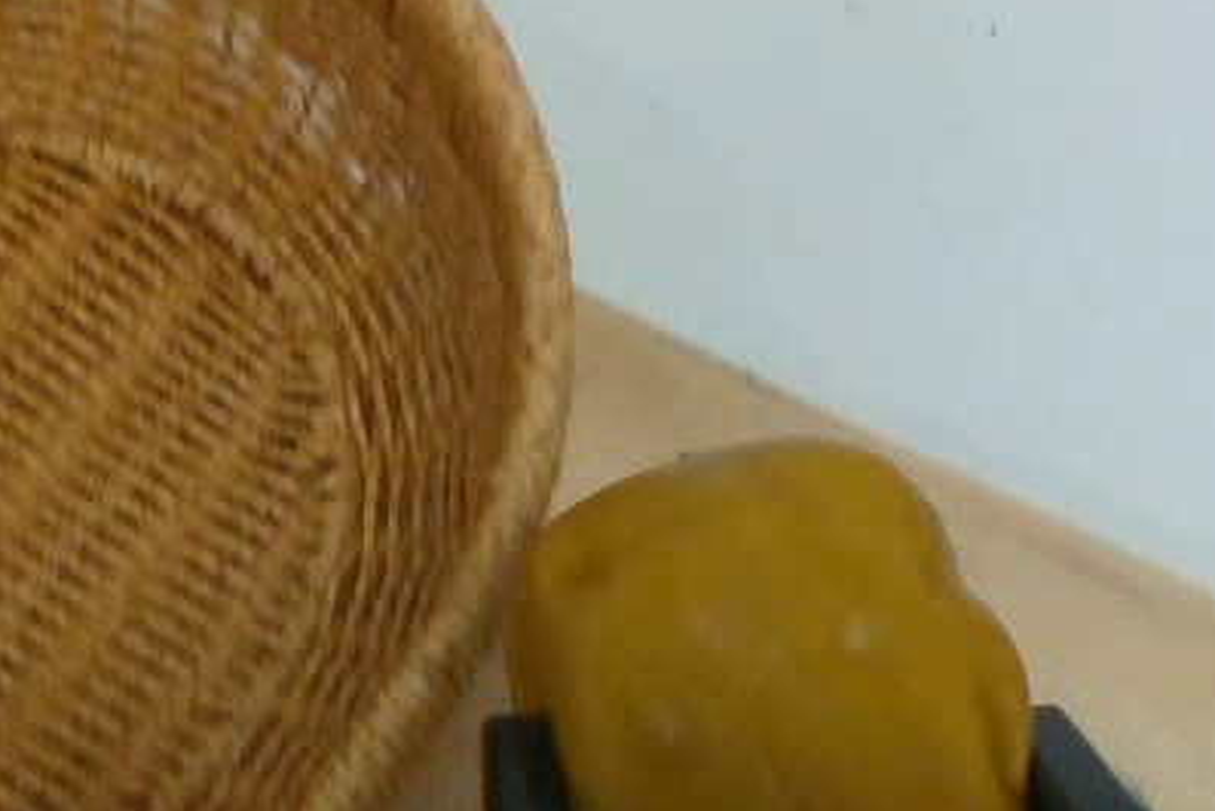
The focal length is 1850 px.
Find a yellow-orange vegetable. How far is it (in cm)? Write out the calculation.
Location: (785, 736)
Edge pixels: (574, 807), (1030, 749)
Apparent size = √((1030 - 574)² + (807 - 749)²) = 460 px
Actual size ≈ 4.3 cm
Distance = focal length × actual size / apparent size = 1850 × 4.3 / 460 = 17.3 cm
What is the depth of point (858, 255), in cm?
37.7
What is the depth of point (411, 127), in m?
0.335
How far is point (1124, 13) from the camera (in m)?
0.396
